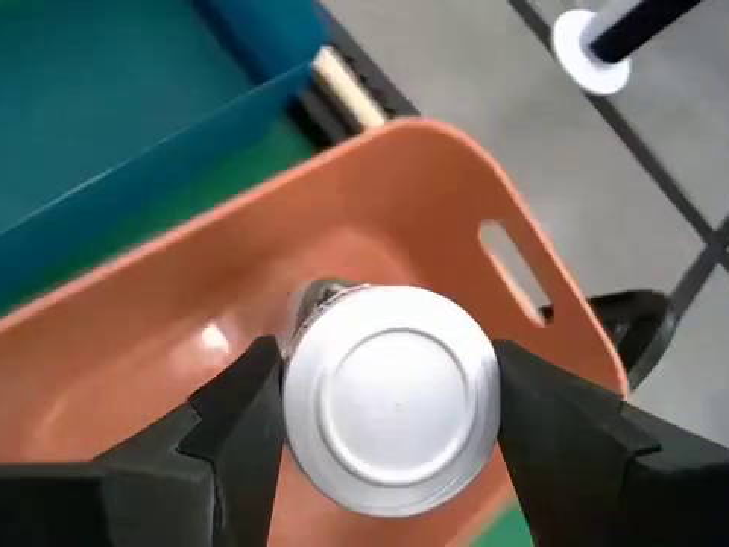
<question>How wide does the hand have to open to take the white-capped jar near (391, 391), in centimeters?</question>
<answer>4.1</answer>
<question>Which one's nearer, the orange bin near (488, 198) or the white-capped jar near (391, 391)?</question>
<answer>white-capped jar</answer>
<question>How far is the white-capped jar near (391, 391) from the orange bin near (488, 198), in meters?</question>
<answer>0.124</answer>
